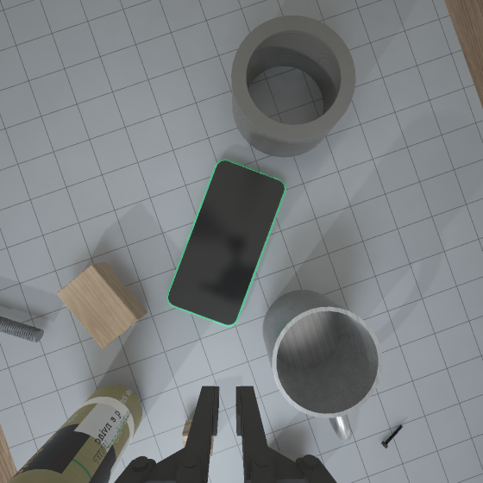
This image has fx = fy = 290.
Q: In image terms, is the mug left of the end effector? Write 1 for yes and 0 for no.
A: 0
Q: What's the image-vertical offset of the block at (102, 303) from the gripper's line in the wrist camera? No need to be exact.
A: 0.02 m up
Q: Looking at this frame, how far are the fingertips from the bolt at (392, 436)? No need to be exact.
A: 0.23 m
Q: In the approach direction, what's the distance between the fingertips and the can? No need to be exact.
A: 0.06 m
